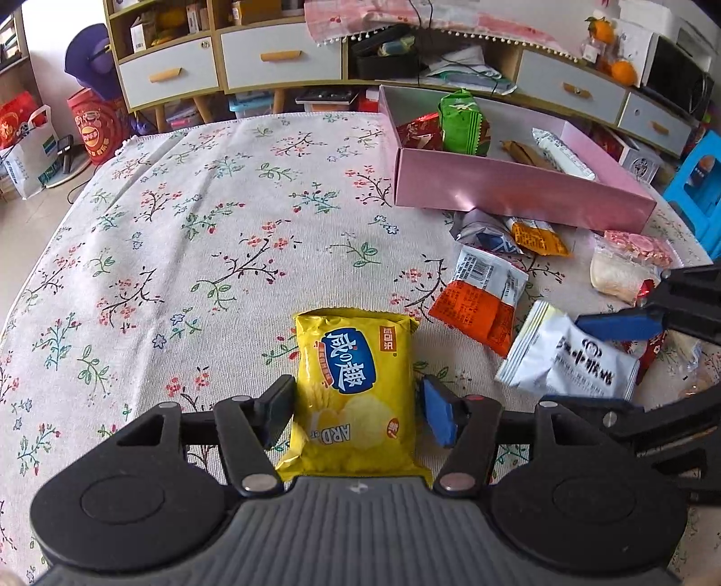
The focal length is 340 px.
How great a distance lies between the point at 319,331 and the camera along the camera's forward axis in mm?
154

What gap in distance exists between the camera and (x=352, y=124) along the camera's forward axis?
0.34m

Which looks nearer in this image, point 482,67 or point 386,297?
point 386,297

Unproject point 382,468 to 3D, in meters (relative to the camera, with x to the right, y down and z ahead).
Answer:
(0.010, 0.065, 0.123)

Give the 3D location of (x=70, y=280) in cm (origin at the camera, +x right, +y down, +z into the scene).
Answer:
(-23.7, -2.1, 20.1)

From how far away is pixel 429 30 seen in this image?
756 mm

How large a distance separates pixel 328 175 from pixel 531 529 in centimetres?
28.1

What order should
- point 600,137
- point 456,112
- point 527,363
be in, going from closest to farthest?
point 527,363
point 456,112
point 600,137

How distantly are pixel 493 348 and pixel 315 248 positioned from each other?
128 mm

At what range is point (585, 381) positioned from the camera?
147 millimetres

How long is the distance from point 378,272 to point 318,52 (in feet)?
3.00

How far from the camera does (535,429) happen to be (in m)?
0.08

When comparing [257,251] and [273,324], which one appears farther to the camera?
[257,251]

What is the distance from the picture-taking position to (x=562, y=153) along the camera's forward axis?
0.28m

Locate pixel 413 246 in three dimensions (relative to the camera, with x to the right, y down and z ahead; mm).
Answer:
(38, -40, 223)

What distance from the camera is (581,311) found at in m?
0.20

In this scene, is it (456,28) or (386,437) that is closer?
(386,437)

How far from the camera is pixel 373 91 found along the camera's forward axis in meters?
0.90

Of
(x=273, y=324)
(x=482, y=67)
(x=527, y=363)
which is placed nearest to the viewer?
(x=527, y=363)

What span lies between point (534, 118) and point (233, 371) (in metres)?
0.43

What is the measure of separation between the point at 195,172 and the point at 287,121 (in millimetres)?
130

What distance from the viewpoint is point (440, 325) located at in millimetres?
184

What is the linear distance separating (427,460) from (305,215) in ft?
0.60
